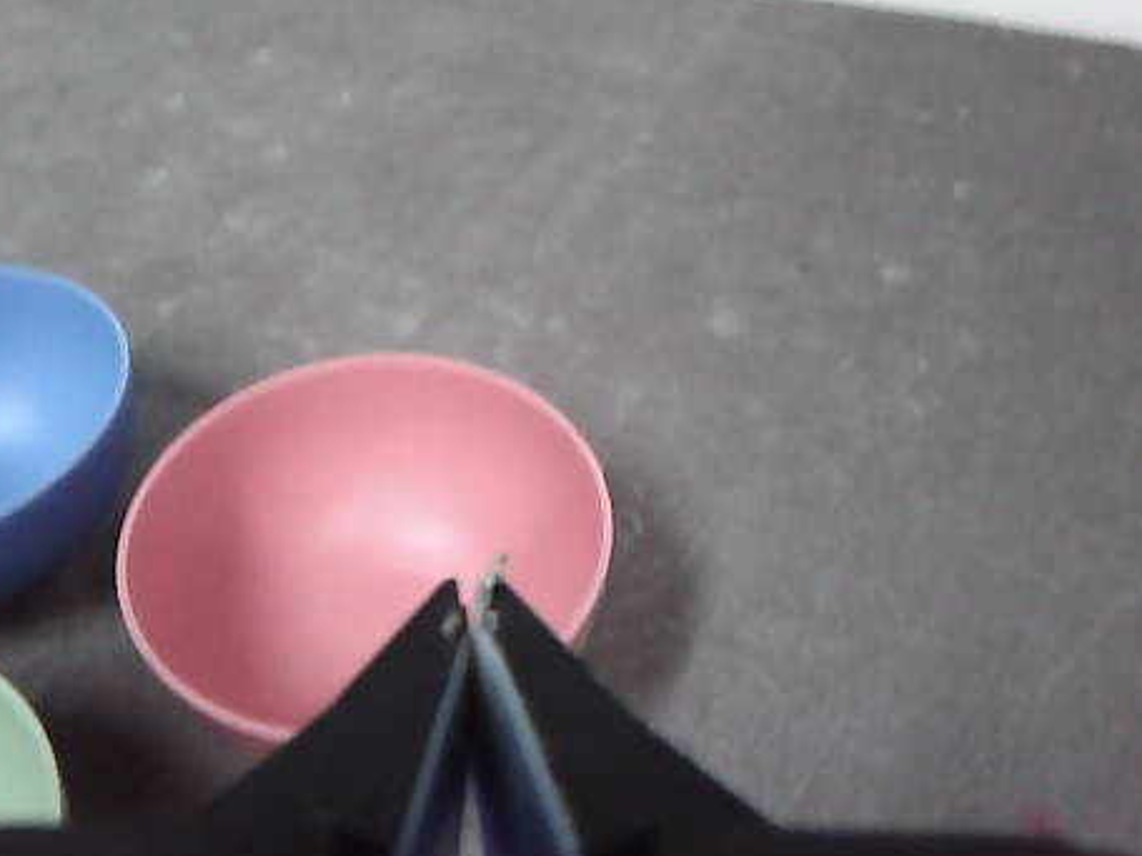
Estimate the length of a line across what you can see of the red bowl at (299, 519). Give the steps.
True span: about 14.9 cm
Edge pixels: (123, 612), (590, 453)
Span in pixels = sqrt((590 - 123)^2 + (612 - 453)^2) = 493 px
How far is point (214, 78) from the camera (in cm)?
69.7
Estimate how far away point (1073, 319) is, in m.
0.502
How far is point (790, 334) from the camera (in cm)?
50.5
